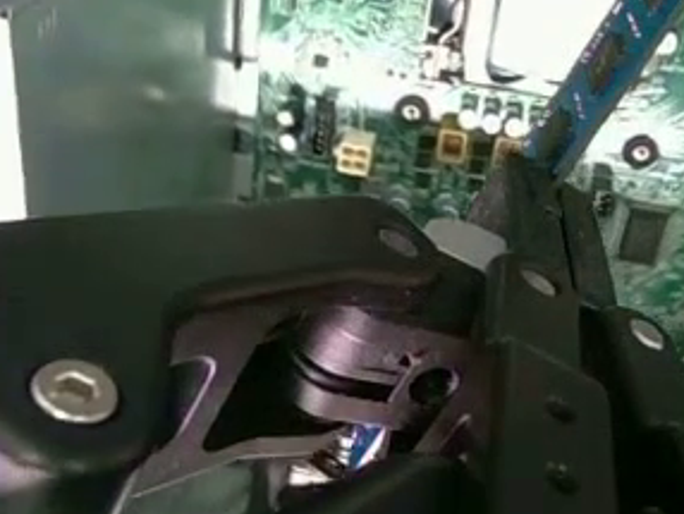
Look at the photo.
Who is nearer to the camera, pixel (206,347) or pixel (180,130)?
pixel (206,347)
